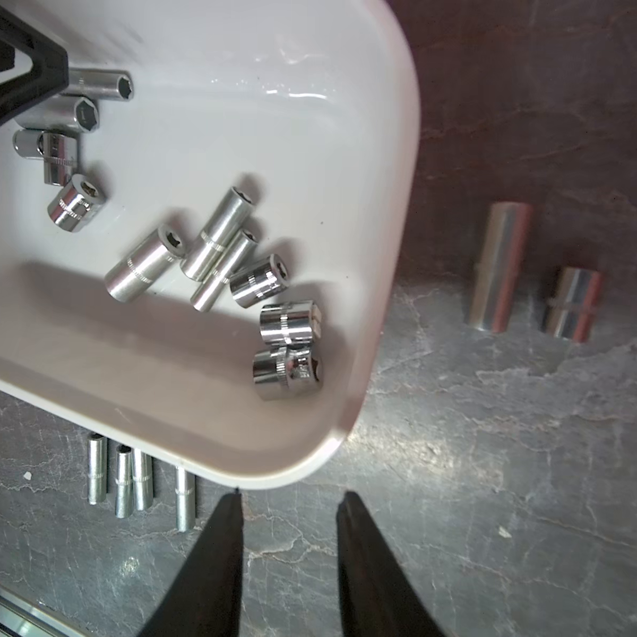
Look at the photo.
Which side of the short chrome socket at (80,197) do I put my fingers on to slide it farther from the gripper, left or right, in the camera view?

right

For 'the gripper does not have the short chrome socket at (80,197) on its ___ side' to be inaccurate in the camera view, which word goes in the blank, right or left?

left

